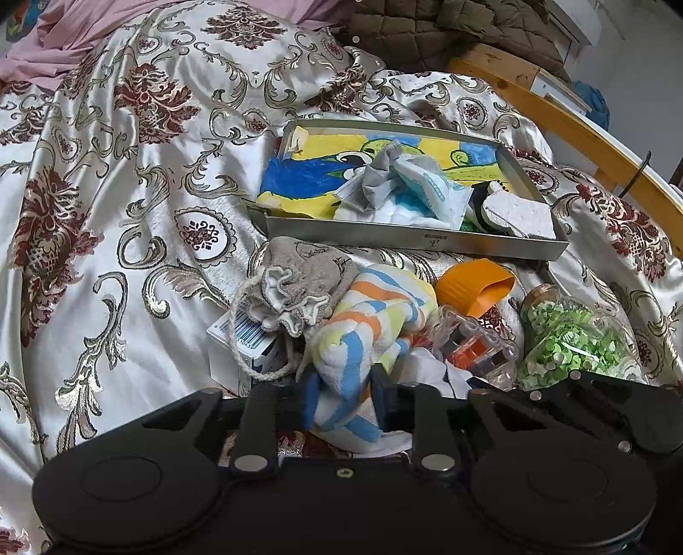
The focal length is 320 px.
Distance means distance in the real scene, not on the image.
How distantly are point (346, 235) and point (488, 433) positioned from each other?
25.5 cm

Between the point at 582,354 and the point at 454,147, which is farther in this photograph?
the point at 454,147

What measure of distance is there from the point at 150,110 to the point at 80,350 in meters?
0.393

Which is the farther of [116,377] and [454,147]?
[454,147]

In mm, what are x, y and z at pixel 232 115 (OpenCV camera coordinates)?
(-187, -299, 448)

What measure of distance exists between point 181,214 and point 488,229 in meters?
0.335

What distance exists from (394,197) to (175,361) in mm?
256

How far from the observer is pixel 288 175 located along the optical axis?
0.369 meters

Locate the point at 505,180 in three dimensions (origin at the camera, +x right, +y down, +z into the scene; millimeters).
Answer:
(258, -186, 446)

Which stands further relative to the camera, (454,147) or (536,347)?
(454,147)

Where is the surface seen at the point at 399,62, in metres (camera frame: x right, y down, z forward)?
(0.143, -0.608, 0.663)

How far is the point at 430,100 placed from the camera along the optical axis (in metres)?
0.561

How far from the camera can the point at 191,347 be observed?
0.670 feet

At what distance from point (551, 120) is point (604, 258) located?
336 mm

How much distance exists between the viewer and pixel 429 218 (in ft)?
1.040

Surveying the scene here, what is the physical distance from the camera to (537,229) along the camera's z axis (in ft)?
1.073

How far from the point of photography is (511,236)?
0.331 meters

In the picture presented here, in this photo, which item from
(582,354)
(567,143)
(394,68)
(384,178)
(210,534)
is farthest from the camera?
(394,68)

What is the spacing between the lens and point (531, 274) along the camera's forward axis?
34.8 centimetres

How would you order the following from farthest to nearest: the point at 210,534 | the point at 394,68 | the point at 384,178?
the point at 394,68 → the point at 384,178 → the point at 210,534

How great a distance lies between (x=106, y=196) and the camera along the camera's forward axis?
0.821 ft

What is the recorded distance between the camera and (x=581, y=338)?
0.238m

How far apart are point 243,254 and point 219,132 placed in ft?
0.948
